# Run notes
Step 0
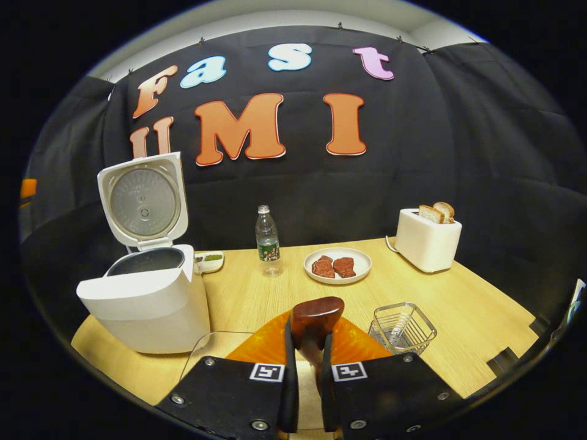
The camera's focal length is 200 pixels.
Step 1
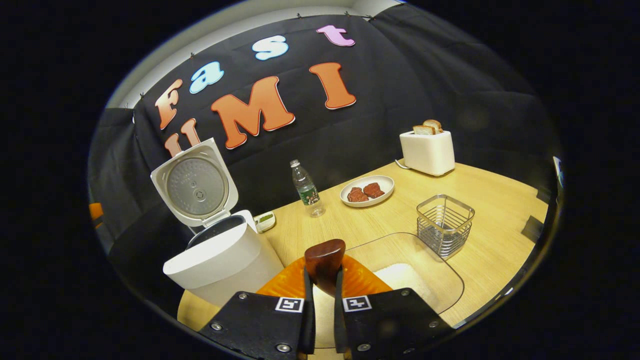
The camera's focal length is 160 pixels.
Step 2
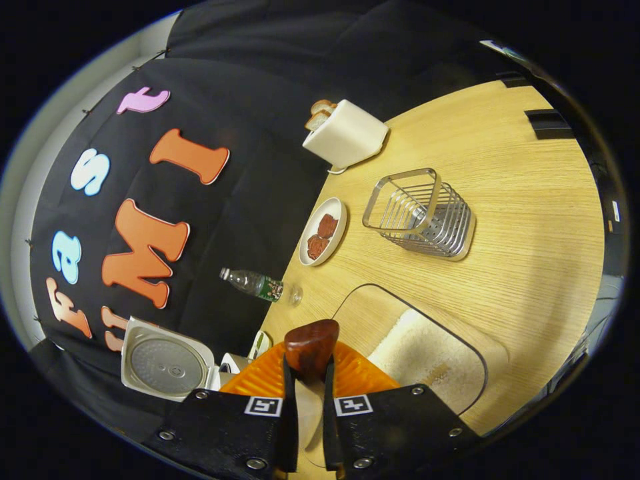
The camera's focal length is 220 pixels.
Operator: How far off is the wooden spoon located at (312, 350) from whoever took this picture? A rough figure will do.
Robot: 86 millimetres
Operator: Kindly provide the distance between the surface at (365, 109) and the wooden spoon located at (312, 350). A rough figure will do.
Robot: 907 millimetres
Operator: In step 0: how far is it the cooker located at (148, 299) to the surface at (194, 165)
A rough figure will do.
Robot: 645 millimetres
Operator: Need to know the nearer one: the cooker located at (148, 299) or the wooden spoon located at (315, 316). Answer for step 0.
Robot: the wooden spoon
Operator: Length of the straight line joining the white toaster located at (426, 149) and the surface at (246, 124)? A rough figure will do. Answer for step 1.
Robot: 725 millimetres
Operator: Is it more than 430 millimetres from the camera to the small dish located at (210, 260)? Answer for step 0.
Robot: yes
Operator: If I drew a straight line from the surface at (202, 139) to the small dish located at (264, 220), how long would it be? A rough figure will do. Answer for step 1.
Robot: 559 millimetres
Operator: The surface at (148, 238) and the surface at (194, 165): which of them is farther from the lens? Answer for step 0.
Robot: the surface at (194, 165)
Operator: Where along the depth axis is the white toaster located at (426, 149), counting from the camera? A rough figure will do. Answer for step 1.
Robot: 421 millimetres
